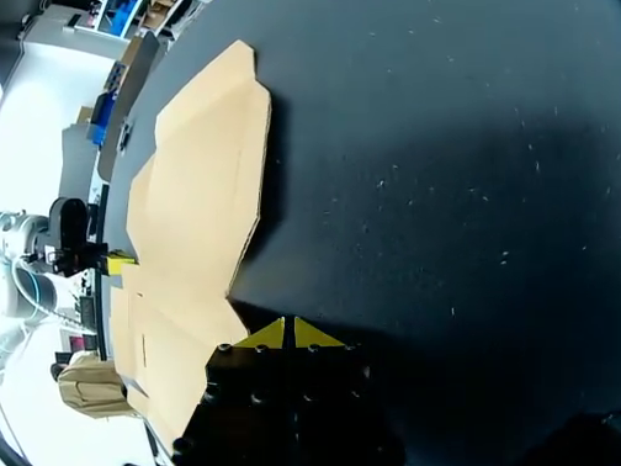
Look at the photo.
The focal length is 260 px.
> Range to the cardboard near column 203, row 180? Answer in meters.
0.167 meters
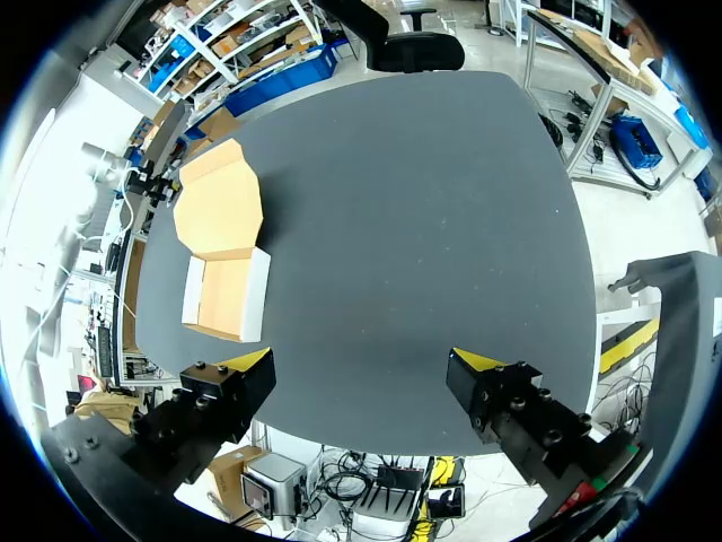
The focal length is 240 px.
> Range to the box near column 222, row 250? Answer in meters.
0.366 meters
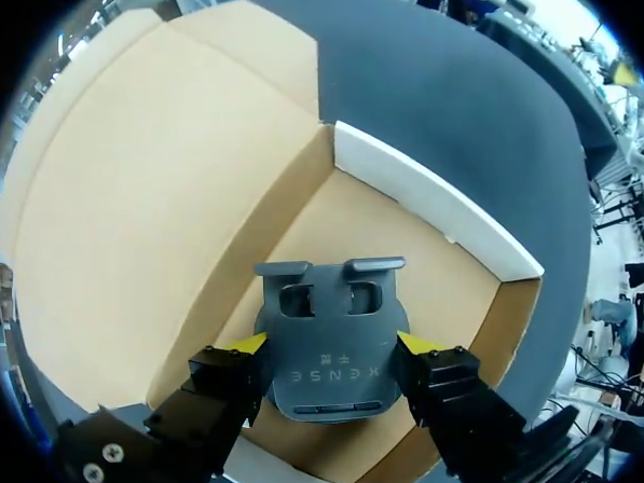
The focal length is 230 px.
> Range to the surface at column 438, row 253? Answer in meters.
0.130 meters
